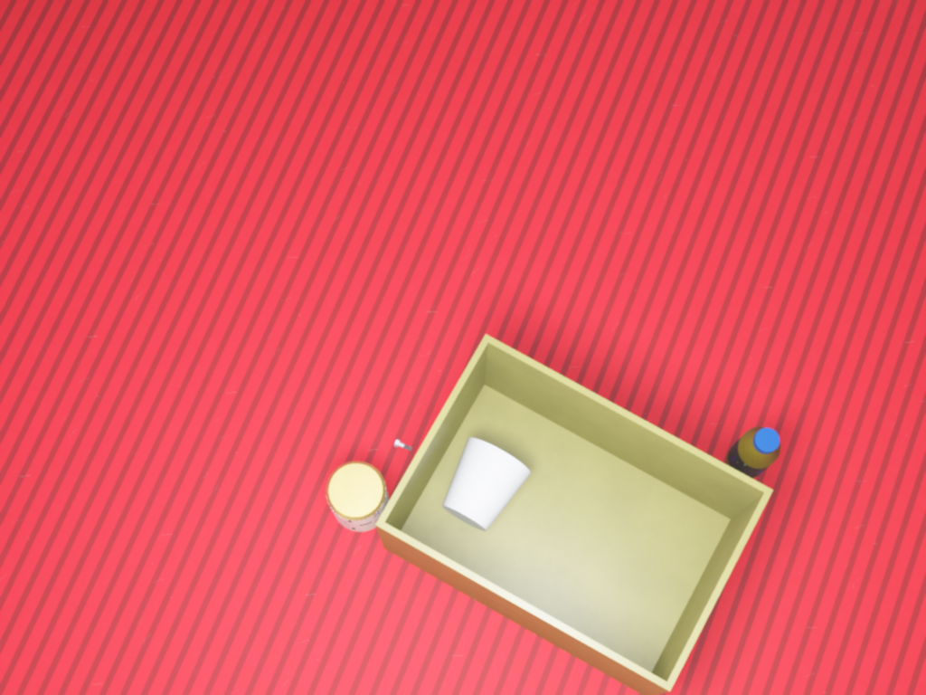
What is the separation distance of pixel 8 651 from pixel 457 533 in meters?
0.586

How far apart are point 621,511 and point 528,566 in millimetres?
140

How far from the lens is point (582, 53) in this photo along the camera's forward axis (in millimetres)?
2104

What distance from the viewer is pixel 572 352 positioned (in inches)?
78.51

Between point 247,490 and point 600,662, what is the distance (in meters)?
0.508

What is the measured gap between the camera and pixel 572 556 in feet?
6.306

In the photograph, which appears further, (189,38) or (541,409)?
(189,38)

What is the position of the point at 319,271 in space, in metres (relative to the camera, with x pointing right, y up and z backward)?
(-0.194, 0.102, -2.020)

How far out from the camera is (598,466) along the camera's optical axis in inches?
76.86

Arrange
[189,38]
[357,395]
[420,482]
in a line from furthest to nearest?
[189,38] > [357,395] > [420,482]

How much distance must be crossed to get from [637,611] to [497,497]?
0.773ft

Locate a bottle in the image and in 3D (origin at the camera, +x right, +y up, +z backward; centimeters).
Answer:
(754, 452), at (35.9, -12.8, -184.0)

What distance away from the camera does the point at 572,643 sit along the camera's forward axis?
1.757 metres

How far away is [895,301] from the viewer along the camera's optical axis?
6.610ft

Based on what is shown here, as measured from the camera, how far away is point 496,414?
196.9 centimetres

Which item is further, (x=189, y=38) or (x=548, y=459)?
(x=189, y=38)

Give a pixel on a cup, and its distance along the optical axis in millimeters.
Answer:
[483, 483], 1860 millimeters

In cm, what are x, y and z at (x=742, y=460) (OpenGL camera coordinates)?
(35.0, -14.1, -187.0)

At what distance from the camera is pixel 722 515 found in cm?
193.7
